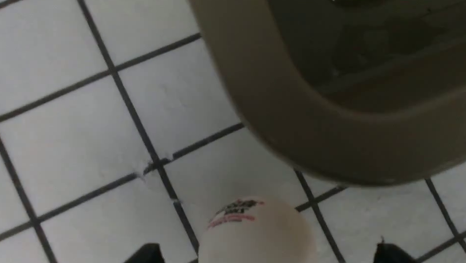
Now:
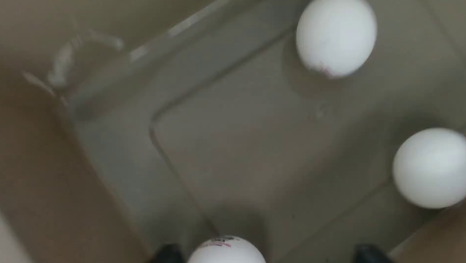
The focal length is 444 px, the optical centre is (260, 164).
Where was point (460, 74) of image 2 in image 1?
out of view
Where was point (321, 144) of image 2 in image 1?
out of view
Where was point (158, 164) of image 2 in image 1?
out of view
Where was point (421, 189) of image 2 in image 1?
out of view
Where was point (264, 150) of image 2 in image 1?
out of view
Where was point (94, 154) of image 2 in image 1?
out of view
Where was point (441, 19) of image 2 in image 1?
out of view
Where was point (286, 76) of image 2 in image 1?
out of view
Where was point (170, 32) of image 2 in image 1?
out of view
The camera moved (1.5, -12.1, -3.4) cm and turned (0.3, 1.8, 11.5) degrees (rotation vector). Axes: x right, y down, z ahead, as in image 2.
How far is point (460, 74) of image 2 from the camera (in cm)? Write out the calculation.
Same point in image 1: out of view, so can't triangulate
Depth ≈ 24.9 cm
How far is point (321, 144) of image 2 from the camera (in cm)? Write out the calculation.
Same point in image 1: out of view, so can't triangulate
Depth ≈ 23.2 cm
